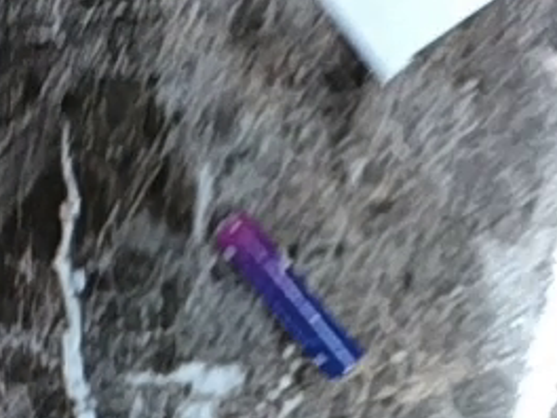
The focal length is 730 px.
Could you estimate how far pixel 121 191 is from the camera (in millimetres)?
168

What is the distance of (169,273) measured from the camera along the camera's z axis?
0.167 meters

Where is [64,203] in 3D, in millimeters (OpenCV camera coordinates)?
(-51, -1, 168)

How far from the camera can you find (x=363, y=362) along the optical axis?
0.166 metres

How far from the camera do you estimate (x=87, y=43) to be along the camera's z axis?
0.555 ft

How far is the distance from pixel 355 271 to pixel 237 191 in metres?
0.033

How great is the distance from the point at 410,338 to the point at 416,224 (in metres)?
0.027

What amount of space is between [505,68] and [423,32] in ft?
0.073

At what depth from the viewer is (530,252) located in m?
0.166

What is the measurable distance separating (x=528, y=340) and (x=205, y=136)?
91 mm

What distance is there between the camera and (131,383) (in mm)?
167

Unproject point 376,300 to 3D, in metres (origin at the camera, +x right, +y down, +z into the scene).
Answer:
(0.023, 0.021, 0.166)

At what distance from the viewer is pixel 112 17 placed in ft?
0.555

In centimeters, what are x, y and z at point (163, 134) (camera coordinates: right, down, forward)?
(-2.7, -1.8, 16.8)

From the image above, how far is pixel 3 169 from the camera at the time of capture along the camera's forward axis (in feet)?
0.553

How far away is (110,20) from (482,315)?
4.48 inches

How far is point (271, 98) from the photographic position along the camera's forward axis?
168 millimetres

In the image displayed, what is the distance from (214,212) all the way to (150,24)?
0.157 feet
